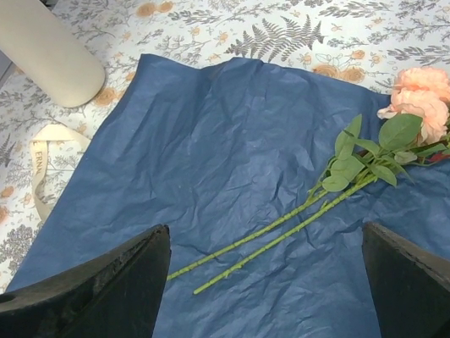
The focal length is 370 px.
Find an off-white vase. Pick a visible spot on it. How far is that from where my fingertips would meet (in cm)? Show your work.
Where the fingertips would meet: at (265, 231), depth ≈ 14.9 cm
Off-white vase: at (6, 11), depth ≈ 45.5 cm
Forward = object depth − fingertip depth = 45.5 − 14.9 = 30.6 cm
Right of the fingertips ≈ -32.8 cm
Down from the fingertips ≈ -23.9 cm
Total distance = √(forward² + right² + down²) = √(30.6² + (-32.8)² + (-23.9)²) = 50.8 cm
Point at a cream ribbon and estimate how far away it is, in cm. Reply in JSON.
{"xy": [56, 132], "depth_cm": 57.1}
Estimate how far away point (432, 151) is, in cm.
36.7
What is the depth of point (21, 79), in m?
0.677
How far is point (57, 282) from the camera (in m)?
0.088
